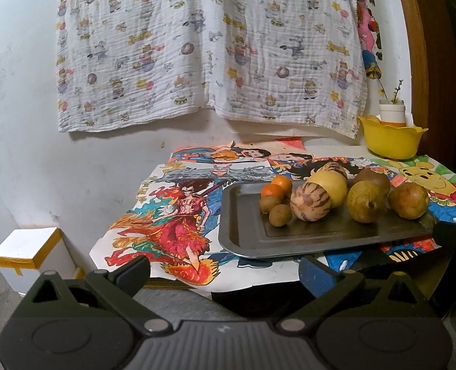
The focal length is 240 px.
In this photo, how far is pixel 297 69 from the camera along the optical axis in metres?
0.57

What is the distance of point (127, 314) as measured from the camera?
59 millimetres

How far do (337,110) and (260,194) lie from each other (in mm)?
419

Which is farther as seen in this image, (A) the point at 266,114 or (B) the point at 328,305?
(A) the point at 266,114

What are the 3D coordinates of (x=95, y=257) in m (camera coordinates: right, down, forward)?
(-0.142, 0.076, 0.210)

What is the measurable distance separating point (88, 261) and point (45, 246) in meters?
0.22

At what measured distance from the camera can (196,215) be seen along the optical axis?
0.33 m

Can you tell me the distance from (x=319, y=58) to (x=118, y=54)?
1.875ft

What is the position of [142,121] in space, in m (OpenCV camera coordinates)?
(-0.245, -0.188, 0.622)

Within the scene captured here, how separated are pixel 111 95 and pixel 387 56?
88.6cm

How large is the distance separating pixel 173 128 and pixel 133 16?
379 millimetres

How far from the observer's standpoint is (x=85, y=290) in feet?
0.24

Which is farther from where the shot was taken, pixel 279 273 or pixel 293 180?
pixel 293 180

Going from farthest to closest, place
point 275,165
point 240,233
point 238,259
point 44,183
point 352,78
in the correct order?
point 44,183
point 352,78
point 275,165
point 240,233
point 238,259

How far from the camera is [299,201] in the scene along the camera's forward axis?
27.1cm

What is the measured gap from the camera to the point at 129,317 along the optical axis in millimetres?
57

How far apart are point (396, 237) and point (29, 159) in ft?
3.56

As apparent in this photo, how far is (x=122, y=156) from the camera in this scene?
678 millimetres

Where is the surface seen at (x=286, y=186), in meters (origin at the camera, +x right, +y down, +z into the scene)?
(0.088, 0.002, 0.346)

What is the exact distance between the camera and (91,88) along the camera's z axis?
0.58 metres

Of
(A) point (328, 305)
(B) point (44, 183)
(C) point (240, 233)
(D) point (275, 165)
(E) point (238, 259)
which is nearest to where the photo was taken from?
(A) point (328, 305)

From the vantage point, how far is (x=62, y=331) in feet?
0.14

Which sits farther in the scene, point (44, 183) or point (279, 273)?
point (44, 183)
